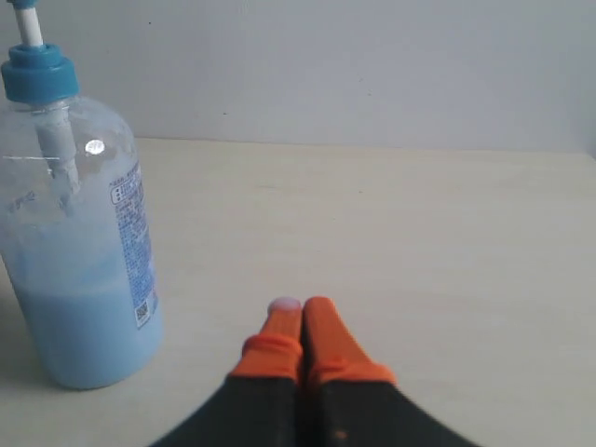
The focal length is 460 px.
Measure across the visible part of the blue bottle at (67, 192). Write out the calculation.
Real size ≈ 22.3 cm
Edges: (46, 44), (95, 386)
Apparent size = √((95 - 46)² + (386 - 44)²) = 345 px
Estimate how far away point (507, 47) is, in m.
0.62
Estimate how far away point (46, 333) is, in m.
0.30
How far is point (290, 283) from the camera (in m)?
0.43
